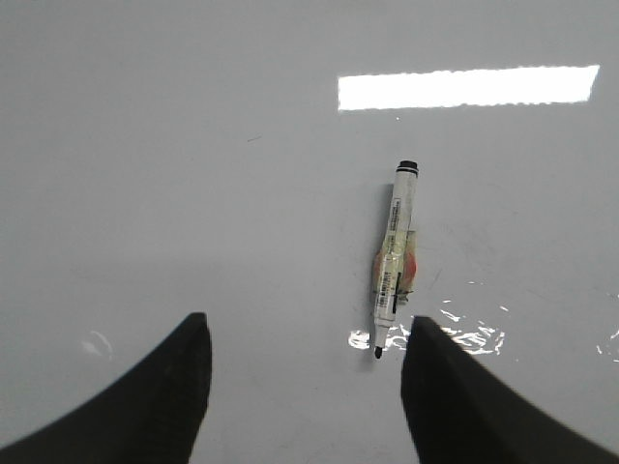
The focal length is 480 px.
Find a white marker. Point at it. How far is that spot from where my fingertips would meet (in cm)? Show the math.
Where the fingertips would meet: at (308, 348), depth: about 11.6 cm
White marker: at (397, 249), depth: about 32.4 cm
Forward = object depth - fingertip depth = 32.4 - 11.6 = 20.8 cm
Right of the fingertips: about 5.9 cm
Down from the fingertips: about -0.8 cm
Distance = sqrt(forward^2 + right^2 + down^2) = sqrt(20.8^2 + 5.9^2 + (-0.8)^2) = 21.6 cm
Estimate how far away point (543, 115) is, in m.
0.370
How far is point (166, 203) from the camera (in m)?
0.357
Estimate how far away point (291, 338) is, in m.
0.338
